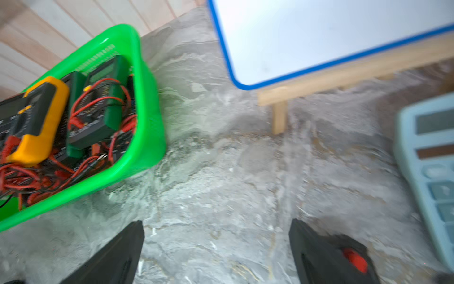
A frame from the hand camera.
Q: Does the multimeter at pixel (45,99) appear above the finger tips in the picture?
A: Yes.
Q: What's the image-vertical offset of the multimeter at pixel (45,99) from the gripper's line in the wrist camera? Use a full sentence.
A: In the wrist camera image, the vertical offset of the multimeter at pixel (45,99) from the gripper's pointing line is 1.2 inches up.
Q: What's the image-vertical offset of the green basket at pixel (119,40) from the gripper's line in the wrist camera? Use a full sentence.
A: In the wrist camera image, the vertical offset of the green basket from the gripper's pointing line is 4.3 inches up.
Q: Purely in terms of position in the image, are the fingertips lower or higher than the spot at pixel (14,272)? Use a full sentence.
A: In the image, the fingertips appear higher than the spot at pixel (14,272).
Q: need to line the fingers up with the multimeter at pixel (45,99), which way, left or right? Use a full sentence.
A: The lateral correction needed for the multimeter at pixel (45,99) is to the left.
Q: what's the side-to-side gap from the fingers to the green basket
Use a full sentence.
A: The off-center distance of the green basket from the gripper centerline is 7.4 inches to the left.
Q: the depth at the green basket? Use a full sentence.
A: The green basket appears at a camera distance of 11.7 inches.
